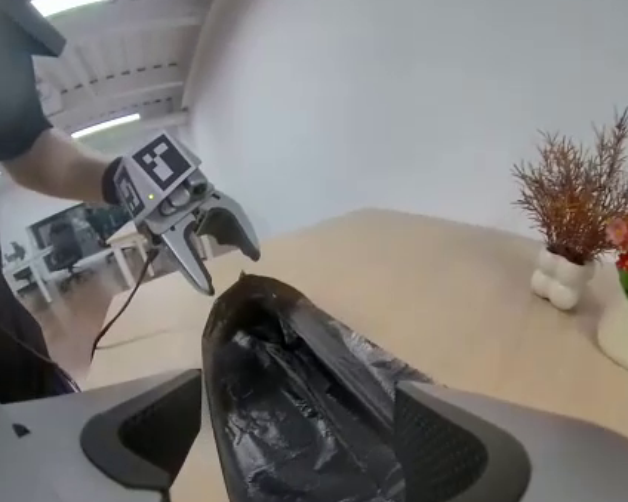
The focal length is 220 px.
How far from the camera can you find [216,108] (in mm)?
1983

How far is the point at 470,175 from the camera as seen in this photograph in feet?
2.032

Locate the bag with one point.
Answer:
(305, 446)

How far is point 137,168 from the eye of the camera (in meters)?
0.186

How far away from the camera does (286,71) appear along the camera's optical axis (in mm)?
1066

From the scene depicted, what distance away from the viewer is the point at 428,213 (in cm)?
78.7

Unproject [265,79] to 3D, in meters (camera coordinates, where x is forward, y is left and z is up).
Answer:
(1.230, 0.296, 1.118)

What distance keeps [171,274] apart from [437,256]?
2.312 feet

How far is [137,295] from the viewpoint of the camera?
0.469 m

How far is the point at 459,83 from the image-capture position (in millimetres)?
526

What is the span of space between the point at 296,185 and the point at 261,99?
67.1cm

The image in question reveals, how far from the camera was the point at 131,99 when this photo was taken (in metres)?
2.599

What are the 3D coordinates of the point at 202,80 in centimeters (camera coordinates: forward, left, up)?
(204.6, 125.0, 198.3)

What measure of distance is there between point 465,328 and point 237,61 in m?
2.093

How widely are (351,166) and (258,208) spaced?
1211 mm

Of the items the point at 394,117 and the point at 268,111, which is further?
the point at 268,111

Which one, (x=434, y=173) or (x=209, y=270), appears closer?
(x=209, y=270)

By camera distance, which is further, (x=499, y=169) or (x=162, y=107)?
(x=162, y=107)
